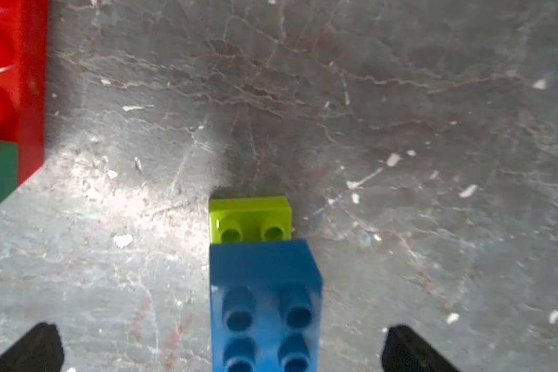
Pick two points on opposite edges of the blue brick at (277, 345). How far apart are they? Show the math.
True span ≈ 3.0 cm
Edge pixels: (212, 347), (317, 345)
Span in pixels = √((317 - 212)² + (347 - 345)²) = 105 px
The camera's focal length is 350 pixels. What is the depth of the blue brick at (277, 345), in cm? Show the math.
Distance from the camera = focal length × true span / span in pixels = 350 × 3.0 / 105 = 10.0 cm
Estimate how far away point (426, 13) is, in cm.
12.4
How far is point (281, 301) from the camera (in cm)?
9.6
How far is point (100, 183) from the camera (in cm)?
13.6
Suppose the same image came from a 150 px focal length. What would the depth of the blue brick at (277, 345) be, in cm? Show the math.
Distance from the camera = focal length × true span / span in pixels = 150 × 3.0 / 105 = 4.3 cm
